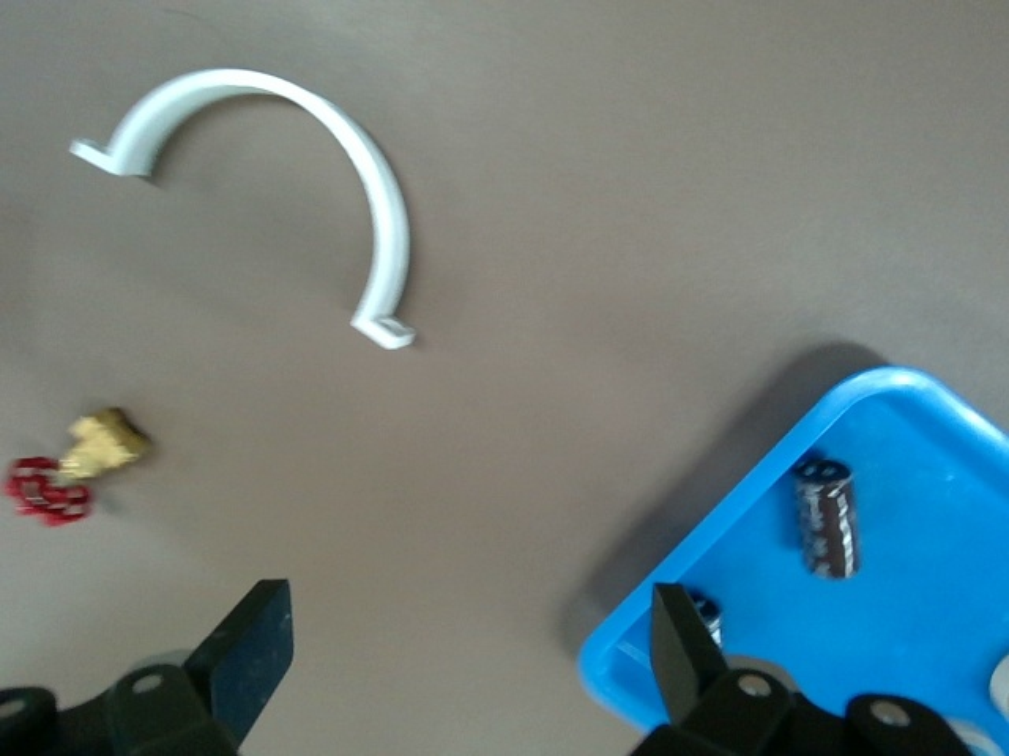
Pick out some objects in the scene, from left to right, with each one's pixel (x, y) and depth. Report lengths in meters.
gold metallic object: [107, 441]; 0.371 m
white curved plastic handle: [134, 145]; 0.317 m
black battery: [826, 509]; 0.322 m
blue plastic tray: [926, 615]; 0.366 m

